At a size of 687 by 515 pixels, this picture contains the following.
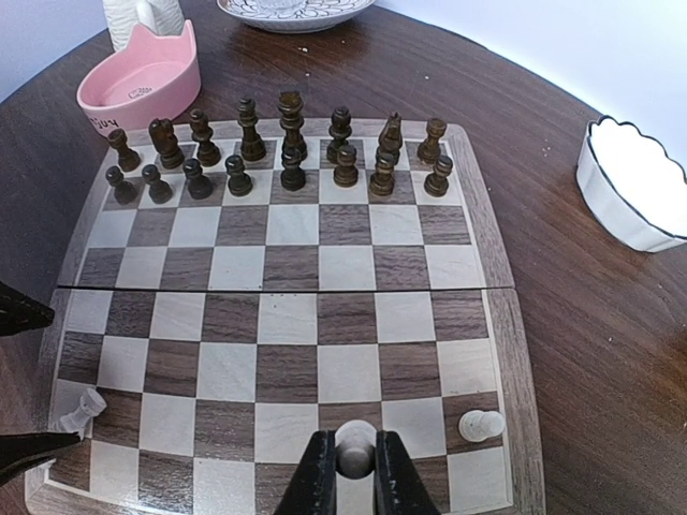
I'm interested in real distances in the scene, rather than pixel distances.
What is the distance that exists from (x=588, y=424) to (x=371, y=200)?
0.206 metres

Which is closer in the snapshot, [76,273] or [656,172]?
[76,273]

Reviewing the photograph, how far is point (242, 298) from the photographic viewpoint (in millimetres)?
189

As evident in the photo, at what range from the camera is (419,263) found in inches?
8.06

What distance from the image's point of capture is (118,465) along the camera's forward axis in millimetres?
138

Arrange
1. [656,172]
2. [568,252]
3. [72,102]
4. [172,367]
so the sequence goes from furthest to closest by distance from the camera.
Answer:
[72,102], [656,172], [568,252], [172,367]

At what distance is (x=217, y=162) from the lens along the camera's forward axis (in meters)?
0.236

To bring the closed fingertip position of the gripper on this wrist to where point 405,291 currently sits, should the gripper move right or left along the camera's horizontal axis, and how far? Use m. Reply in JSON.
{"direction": "right", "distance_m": 0.029}

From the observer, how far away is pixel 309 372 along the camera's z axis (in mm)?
172

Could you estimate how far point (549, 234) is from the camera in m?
0.253

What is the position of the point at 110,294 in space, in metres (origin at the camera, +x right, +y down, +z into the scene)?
(-0.141, 0.024, 0.183)

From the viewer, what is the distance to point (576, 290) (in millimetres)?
230

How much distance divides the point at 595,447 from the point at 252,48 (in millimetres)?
486

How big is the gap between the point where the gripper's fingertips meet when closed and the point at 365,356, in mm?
86

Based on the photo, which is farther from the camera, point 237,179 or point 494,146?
point 494,146

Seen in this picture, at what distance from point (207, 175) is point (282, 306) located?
0.110 m

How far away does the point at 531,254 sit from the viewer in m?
0.243

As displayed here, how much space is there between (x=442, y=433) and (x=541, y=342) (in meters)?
0.099

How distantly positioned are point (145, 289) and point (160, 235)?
1.44 inches

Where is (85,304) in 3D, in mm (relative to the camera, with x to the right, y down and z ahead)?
(-159, 30, 178)

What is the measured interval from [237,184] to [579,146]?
1.083 feet

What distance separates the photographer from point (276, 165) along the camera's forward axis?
23.7 centimetres

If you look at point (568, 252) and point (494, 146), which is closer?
point (568, 252)

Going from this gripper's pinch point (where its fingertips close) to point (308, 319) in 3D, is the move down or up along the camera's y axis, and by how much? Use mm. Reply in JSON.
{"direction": "up", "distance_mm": 21}

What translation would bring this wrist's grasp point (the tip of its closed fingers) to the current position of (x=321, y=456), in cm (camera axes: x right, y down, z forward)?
(-0.8, -0.7, -1.5)

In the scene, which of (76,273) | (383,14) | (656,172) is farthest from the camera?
(383,14)

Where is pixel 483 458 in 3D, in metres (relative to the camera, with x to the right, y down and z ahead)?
(0.067, 0.101, 0.152)
